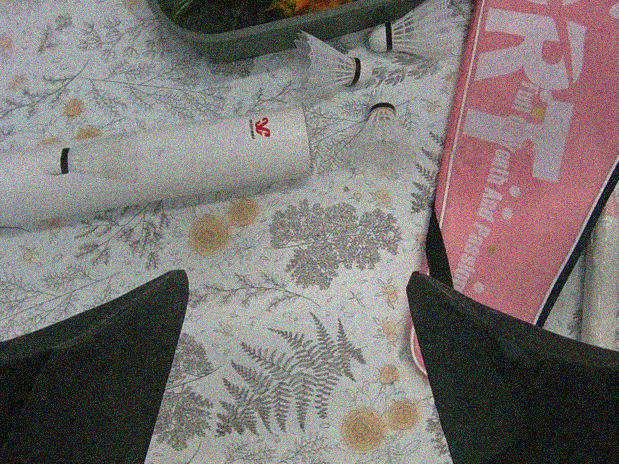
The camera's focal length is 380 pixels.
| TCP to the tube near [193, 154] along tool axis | 176 mm |
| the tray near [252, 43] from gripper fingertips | 298 mm |
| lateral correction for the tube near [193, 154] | Left |
